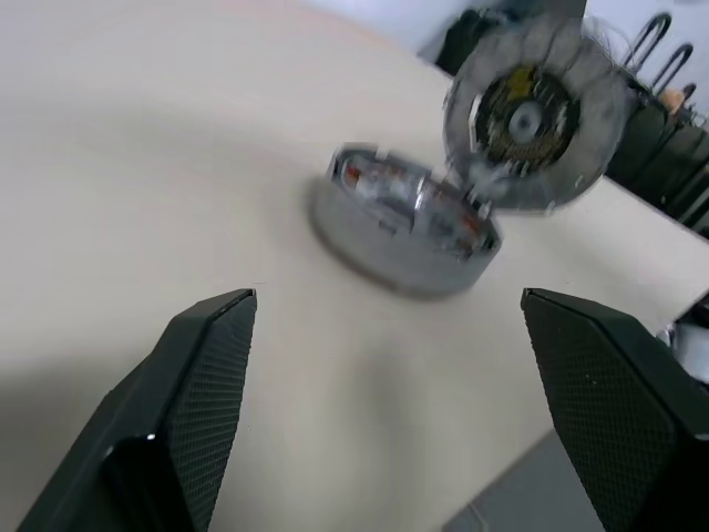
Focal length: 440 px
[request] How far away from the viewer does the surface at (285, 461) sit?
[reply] 103 mm
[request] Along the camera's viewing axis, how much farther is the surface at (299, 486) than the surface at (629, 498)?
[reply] 37 mm
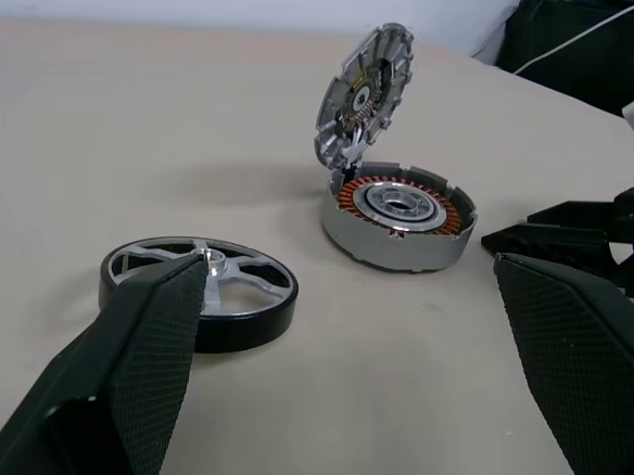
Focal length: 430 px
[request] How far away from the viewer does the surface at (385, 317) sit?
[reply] 216 mm
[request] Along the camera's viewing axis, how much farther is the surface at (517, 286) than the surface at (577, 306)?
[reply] 21 mm
